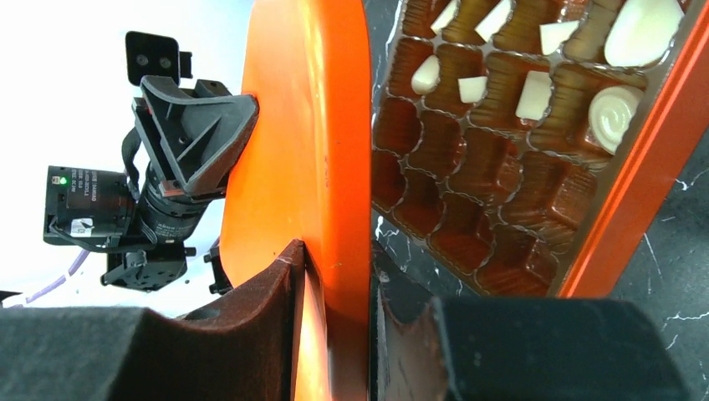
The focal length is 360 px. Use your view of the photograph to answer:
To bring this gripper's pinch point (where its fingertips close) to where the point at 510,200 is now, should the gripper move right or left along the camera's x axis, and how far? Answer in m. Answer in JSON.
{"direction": "right", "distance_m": 0.095}

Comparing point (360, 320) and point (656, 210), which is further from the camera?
point (656, 210)

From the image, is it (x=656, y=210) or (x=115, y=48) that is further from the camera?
(x=115, y=48)

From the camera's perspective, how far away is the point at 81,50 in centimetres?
54.5

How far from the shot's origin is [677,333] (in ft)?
0.618

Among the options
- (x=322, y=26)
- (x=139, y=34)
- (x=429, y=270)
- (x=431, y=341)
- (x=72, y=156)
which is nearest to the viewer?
(x=431, y=341)

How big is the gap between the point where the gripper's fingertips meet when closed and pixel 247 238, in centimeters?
10.8

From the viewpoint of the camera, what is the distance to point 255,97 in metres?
0.210

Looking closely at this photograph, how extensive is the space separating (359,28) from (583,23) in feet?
0.434

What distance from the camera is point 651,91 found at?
14.1 centimetres

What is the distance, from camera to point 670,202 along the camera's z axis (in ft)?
0.612

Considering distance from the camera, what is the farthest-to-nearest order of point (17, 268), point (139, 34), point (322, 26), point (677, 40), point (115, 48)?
point (17, 268) > point (115, 48) > point (139, 34) > point (677, 40) > point (322, 26)

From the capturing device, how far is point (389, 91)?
0.283 m

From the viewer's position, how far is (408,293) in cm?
8.7

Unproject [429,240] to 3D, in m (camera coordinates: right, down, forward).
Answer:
(0.051, 0.025, 0.251)

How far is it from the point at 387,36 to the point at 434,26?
0.129m

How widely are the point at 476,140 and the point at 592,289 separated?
0.105m

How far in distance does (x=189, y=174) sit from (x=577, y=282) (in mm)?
237

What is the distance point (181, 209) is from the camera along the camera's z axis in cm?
30.2

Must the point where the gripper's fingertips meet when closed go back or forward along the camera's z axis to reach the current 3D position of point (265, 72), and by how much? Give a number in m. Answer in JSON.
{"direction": "forward", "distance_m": 0.038}

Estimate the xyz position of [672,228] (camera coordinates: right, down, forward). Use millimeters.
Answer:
(166, 13, 187)

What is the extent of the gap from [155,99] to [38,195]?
53.1 cm

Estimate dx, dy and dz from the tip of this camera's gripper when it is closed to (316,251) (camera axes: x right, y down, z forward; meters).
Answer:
(-0.004, -0.003, -0.035)

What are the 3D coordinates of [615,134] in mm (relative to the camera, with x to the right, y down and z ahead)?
(130, -35, 179)

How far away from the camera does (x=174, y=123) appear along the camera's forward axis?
0.840 feet

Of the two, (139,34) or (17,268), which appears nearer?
(139,34)

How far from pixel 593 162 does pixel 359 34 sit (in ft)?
0.458
